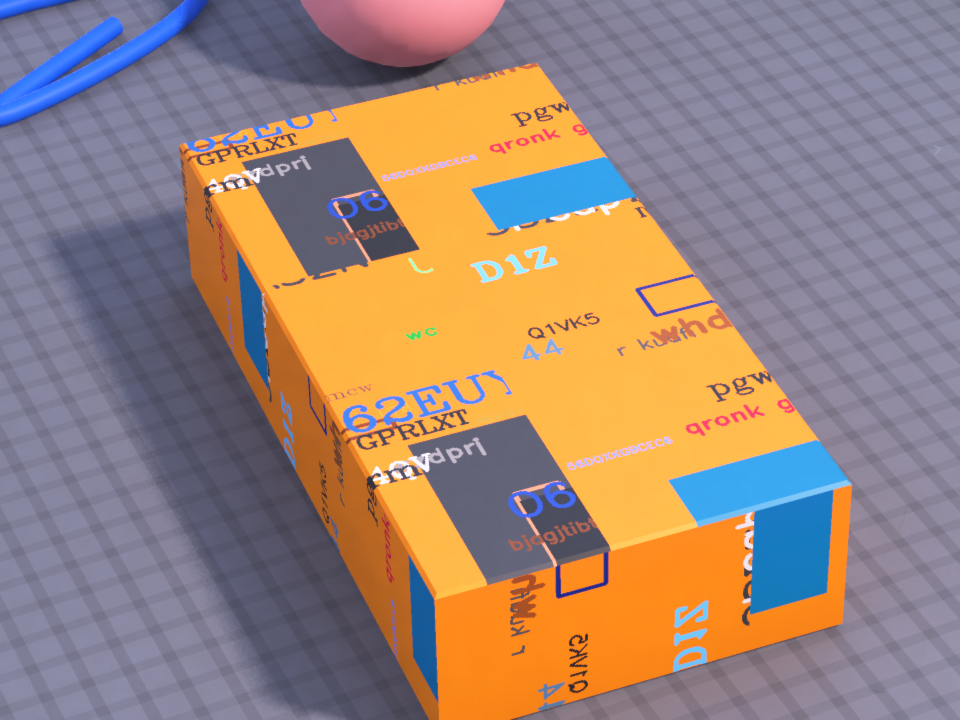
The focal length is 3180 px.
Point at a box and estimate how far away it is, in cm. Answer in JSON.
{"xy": [511, 397], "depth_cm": 64.5}
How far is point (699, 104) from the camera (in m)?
0.797
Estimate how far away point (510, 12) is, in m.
0.833
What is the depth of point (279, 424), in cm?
69.1
